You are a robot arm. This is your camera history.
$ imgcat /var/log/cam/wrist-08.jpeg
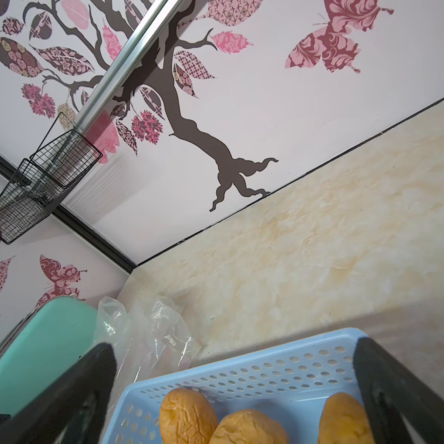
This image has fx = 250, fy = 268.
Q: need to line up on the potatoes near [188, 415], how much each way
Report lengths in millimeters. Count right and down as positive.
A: [-51, +213]
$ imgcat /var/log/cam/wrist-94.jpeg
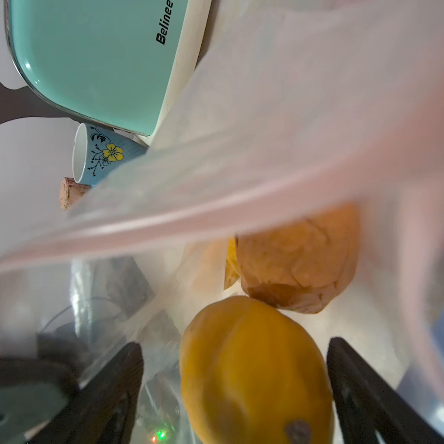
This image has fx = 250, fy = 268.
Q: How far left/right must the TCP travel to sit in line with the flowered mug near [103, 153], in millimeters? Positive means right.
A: -185
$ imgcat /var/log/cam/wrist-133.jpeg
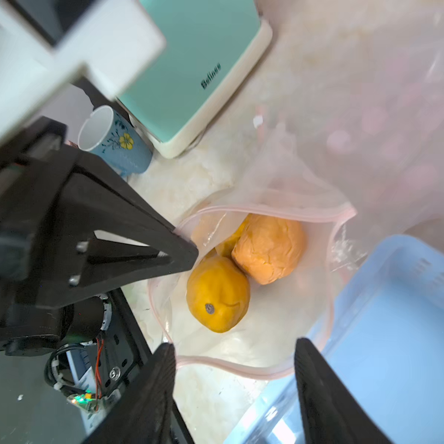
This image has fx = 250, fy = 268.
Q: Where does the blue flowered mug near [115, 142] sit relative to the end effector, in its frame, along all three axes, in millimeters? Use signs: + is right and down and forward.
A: [-194, -5, +339]
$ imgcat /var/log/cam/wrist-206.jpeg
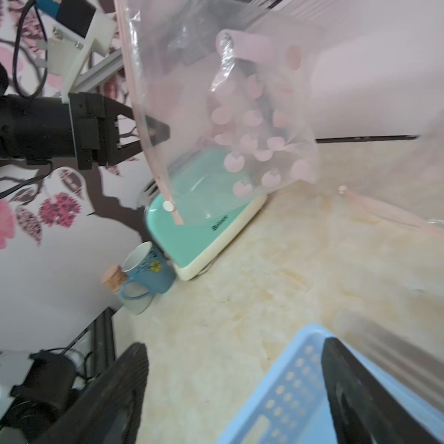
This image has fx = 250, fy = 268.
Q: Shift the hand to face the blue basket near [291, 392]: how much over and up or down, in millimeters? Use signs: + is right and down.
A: [+57, +175]
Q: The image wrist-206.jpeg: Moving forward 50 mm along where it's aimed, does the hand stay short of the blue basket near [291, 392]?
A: yes
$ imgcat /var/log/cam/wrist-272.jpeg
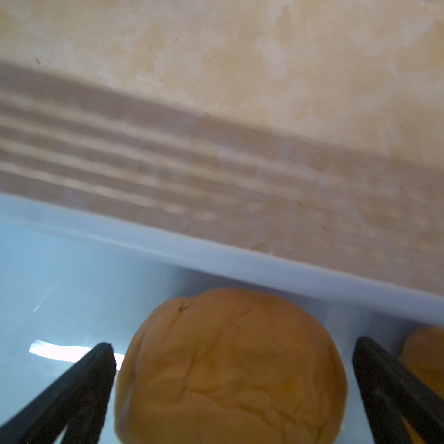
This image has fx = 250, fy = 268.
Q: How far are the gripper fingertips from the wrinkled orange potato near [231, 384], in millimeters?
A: 14
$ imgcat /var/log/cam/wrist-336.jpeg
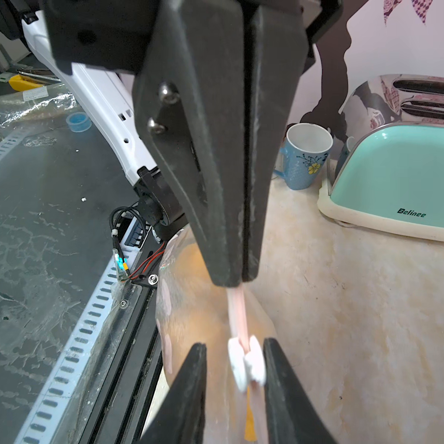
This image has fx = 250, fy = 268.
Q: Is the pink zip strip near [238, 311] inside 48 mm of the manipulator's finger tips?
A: yes
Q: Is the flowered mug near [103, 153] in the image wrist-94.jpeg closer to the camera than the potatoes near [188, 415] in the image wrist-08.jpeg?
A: no
